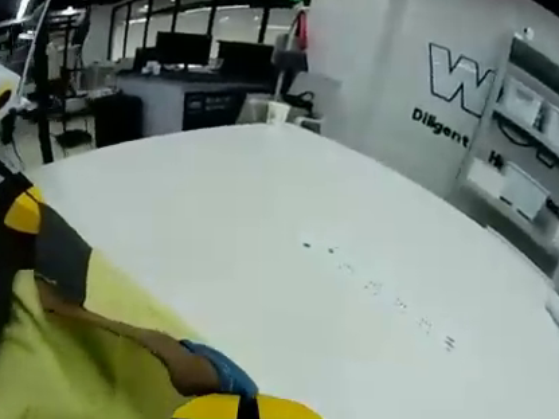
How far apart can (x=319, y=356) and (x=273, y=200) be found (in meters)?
0.28

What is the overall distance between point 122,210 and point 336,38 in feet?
7.92

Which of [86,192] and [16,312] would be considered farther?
[86,192]

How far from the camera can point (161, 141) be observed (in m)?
0.60

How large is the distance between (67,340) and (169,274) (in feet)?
0.42

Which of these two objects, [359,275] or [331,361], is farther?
[359,275]

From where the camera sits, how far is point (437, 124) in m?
2.06

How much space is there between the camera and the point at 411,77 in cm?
206.2

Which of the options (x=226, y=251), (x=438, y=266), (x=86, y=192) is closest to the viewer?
(x=226, y=251)

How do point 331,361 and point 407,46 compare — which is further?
point 407,46

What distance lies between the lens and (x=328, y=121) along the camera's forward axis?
2.34m

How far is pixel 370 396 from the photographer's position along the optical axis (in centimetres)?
20.0

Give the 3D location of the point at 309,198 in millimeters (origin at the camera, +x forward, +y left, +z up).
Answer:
(499, -53, 21)

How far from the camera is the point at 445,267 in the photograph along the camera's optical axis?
42.6 centimetres

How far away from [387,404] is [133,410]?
0.689ft

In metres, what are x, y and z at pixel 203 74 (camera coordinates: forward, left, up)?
(2.375, 0.650, 1.285)

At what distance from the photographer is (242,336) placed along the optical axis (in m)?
0.23

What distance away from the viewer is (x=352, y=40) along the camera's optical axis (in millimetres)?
2039

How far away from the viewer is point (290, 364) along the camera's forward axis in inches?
8.43

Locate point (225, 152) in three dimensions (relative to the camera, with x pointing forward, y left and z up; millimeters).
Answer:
(607, 115, 127)

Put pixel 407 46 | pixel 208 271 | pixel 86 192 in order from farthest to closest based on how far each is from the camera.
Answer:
pixel 407 46 → pixel 86 192 → pixel 208 271

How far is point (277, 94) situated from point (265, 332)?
8.090 feet

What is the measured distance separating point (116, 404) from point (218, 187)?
362 mm
